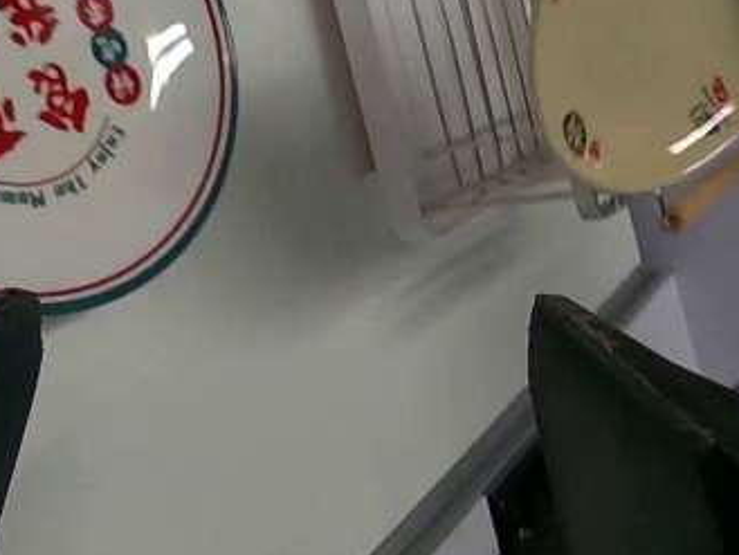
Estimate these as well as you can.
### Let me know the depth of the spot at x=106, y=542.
around 37.9 centimetres

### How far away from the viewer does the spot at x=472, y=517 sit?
around 59.1 centimetres

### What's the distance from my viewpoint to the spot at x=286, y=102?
around 47.8 centimetres

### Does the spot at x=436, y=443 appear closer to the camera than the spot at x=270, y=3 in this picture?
no

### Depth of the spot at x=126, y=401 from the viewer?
around 39.0 centimetres

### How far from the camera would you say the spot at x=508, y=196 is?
around 62.8 centimetres

